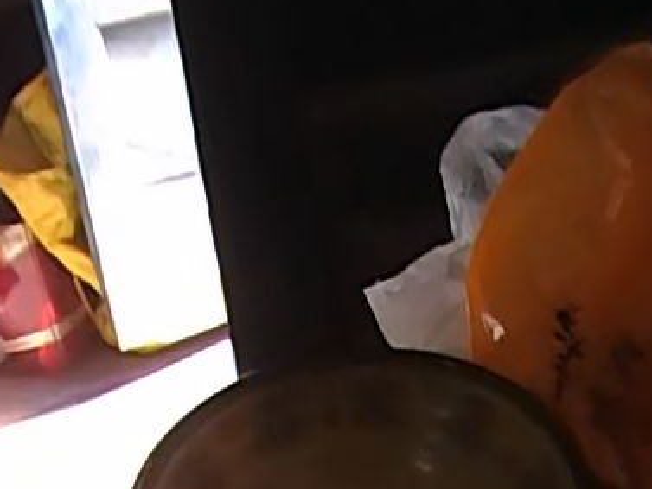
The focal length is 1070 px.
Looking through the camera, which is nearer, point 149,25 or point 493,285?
point 493,285

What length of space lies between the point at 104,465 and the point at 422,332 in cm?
124.7

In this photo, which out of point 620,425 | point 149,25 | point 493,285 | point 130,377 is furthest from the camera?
point 130,377

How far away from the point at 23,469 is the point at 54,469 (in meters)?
0.046

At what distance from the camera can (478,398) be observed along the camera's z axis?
50.8 centimetres

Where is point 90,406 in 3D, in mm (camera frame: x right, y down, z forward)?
(-361, 251, 1668)

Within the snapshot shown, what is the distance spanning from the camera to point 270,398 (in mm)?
520

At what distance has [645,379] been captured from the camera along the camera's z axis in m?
0.433

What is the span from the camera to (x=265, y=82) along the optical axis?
601mm

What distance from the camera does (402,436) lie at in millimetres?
519

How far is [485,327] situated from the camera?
1.686 ft

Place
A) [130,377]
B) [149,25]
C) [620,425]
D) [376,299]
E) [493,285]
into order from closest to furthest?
[620,425] → [493,285] → [376,299] → [149,25] → [130,377]

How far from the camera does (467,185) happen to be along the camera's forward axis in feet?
1.750

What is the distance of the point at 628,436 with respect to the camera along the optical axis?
1.435ft

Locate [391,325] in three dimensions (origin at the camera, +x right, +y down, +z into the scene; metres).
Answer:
(0.036, 0.044, 0.583)

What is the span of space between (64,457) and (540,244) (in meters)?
1.336

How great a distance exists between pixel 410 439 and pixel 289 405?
0.061 meters

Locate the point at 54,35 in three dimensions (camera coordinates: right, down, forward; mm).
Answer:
(-366, -283, 1494)

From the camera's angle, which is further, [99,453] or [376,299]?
[99,453]

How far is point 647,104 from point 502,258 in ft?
0.325

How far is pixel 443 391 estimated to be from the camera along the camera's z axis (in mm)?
516

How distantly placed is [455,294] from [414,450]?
8.2cm

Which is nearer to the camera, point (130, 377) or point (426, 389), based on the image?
point (426, 389)
